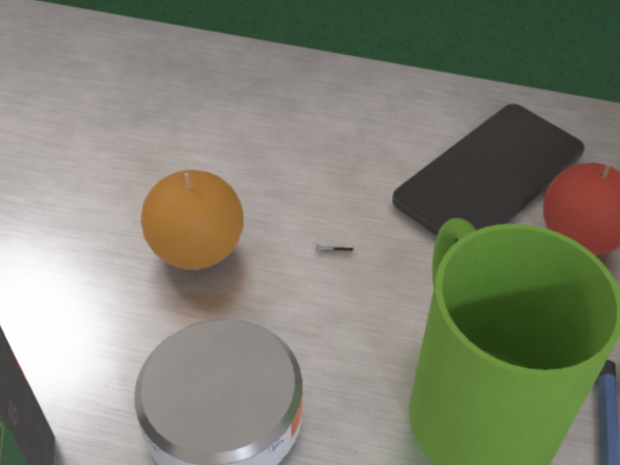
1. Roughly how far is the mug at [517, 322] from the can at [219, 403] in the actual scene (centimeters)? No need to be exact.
17 centimeters
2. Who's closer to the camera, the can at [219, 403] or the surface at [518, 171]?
the can at [219, 403]
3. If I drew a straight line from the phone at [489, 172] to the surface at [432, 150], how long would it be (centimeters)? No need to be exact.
5 centimeters
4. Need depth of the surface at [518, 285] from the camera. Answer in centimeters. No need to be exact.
41 centimeters
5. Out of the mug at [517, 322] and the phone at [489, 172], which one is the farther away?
the phone
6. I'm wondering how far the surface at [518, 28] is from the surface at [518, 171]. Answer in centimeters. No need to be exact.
181 centimeters
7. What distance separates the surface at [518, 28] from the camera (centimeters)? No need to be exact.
223 centimeters
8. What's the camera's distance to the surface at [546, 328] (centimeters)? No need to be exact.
42 centimeters
